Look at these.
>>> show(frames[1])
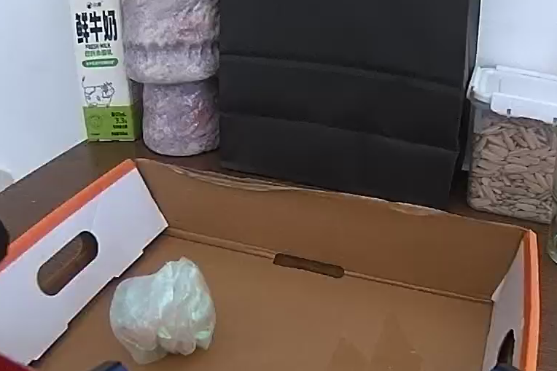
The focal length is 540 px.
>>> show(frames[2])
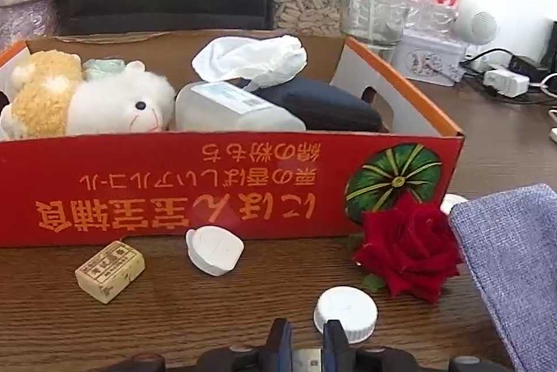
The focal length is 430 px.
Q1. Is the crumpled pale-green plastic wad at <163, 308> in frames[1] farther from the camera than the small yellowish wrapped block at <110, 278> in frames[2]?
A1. yes

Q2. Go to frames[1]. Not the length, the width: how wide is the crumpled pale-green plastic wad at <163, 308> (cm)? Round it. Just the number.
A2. 7

